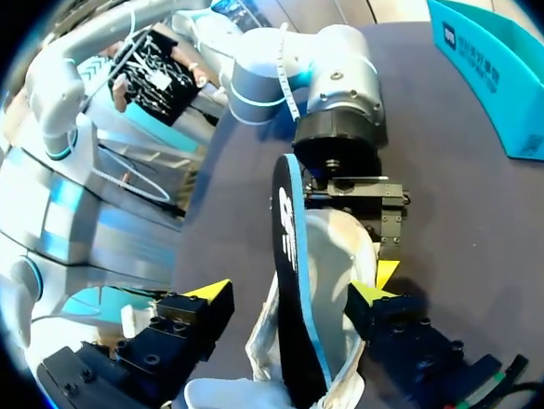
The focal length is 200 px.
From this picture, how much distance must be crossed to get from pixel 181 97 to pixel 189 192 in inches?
49.75

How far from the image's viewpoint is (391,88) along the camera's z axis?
25.7 centimetres

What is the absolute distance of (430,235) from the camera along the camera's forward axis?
162mm

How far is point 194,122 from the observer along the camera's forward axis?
3.670ft

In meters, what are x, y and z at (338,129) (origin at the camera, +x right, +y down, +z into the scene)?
(0.046, -0.053, 0.127)

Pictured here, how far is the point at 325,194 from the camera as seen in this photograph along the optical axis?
19.8 centimetres

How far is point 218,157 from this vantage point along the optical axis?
45.9 cm

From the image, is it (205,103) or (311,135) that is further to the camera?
(205,103)

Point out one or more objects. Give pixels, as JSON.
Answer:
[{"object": "upright insole", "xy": [286, 226]}]

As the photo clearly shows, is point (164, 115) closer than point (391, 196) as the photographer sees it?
No

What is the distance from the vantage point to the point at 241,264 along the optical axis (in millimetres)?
297

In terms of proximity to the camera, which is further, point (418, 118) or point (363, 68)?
point (418, 118)

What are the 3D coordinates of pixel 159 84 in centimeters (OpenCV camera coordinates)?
(-68.9, -71.3, 86.5)

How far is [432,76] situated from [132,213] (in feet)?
3.129

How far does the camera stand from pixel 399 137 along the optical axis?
223 millimetres

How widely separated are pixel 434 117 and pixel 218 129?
525 mm

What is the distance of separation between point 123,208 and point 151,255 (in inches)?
8.13

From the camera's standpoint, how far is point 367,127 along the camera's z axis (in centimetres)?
13.3
